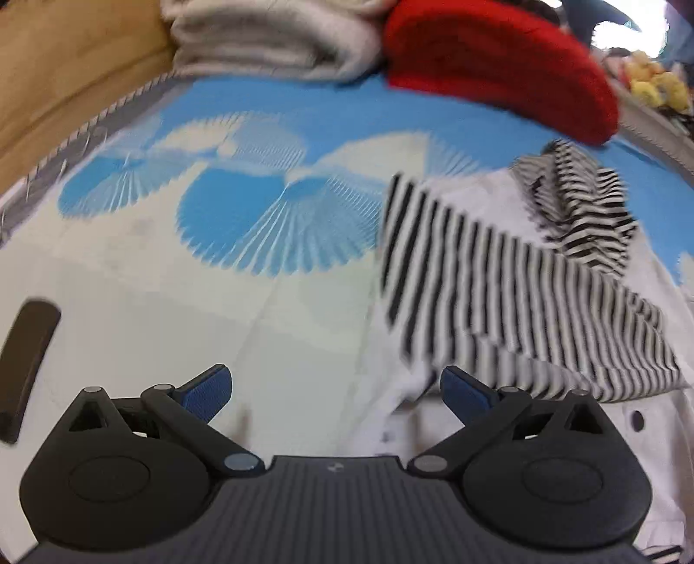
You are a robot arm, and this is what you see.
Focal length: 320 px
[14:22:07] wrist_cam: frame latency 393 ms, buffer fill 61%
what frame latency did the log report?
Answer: 393 ms
In three-dimensional space, how far apart are the small garment at (512,277) and the spot at pixel (550,329), in mm?
Answer: 60 millimetres
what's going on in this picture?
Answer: a black gripper is held over a bed with a patterned sheet, where some striped and white clothing is laid out near folded bedding and a dark phone-like object.
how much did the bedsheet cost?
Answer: i can't tell the price of the bedsheet from a photo.
what is distance of the blue-and-white bedsheet at (243,216) to the camera
In mm, please.
Answer: 330 millimetres
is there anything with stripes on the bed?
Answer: yes, there's black-and-white striped fabric on it.
Does the camera see the spot at pixel (263,397) at a greater distance than the small garment at (512,277)?
Answer: no
Measure the straight-line distance from the folded red cloth at (498,65) to the blue-and-white bedsheet at (243,216). In mm, please.
Answer: 594 millimetres
